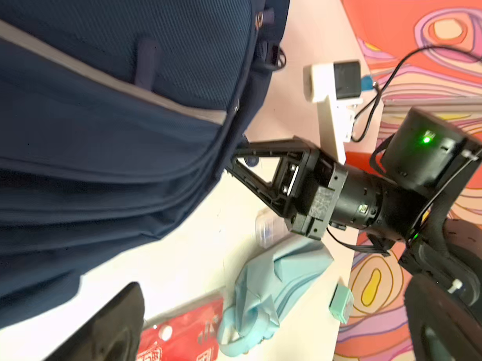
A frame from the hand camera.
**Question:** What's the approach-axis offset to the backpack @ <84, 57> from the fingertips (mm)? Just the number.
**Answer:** 70

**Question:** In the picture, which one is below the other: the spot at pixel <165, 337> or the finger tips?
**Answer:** the spot at pixel <165, 337>

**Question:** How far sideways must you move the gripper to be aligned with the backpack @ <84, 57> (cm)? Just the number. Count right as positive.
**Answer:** -8.7

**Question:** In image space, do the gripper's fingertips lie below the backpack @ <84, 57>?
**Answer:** yes

